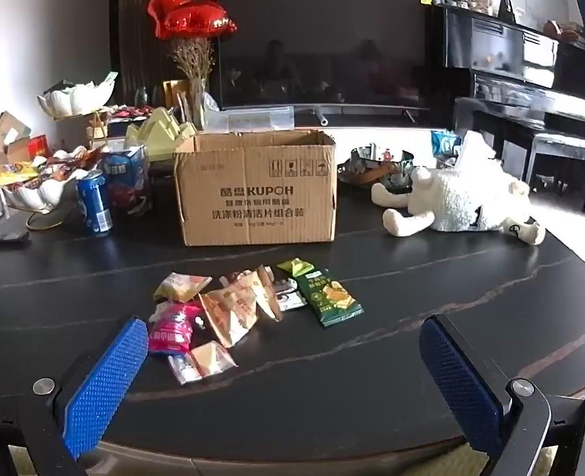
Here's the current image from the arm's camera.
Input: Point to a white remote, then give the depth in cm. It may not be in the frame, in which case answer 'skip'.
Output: skip
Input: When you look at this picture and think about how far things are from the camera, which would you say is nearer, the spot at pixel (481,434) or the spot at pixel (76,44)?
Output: The spot at pixel (481,434)
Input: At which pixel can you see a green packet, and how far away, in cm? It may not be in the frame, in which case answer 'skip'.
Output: (330,298), 38.1 cm
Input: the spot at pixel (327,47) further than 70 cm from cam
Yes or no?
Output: Yes
